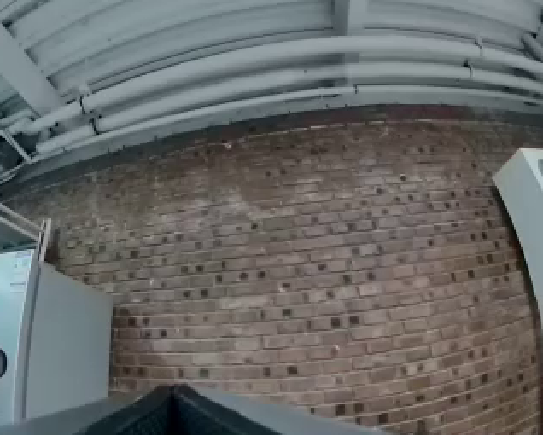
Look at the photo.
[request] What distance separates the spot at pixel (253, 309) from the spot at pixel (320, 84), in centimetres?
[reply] 129.2 centimetres.
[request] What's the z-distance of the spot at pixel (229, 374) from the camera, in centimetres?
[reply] 91.8 centimetres.
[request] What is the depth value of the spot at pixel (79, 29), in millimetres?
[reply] 1082 millimetres.
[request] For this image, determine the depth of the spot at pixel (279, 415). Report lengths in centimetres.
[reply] 7.5 centimetres.
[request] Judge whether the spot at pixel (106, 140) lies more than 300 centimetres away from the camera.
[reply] No.
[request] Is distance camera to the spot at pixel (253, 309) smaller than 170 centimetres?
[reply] Yes.
